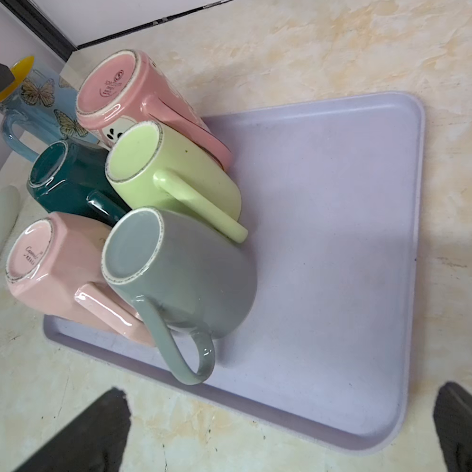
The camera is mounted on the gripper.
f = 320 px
Between the pale green mug seen at column 162, row 172 and the image centre, which has the larger pixel x-coordinate, the object or the centre? the centre
Shove the grey ceramic mug seen at column 172, row 267 away from the blue butterfly mug seen at column 36, row 105: does it go left or right in this picture? right
If you read the photo like a line of English text, does the pale green mug seen at column 162, row 172 come after or before the middle? before
Knock the grey ceramic mug seen at column 172, row 267 into the pink ceramic mug seen at column 55, row 278: which way does the pink ceramic mug seen at column 55, row 278 go on camera, right or left? left
If a scanner read this picture from top to bottom, which of the grey ceramic mug seen at column 172, row 267 or the blue butterfly mug seen at column 36, row 105 would get scanned first? the blue butterfly mug
Using a heat-style depth colormap where near is light and far is dark, would the blue butterfly mug seen at column 36, row 105 or the grey ceramic mug seen at column 172, row 267 be the lighter patch? Answer the grey ceramic mug seen at column 172, row 267 or the blue butterfly mug seen at column 36, row 105. the grey ceramic mug
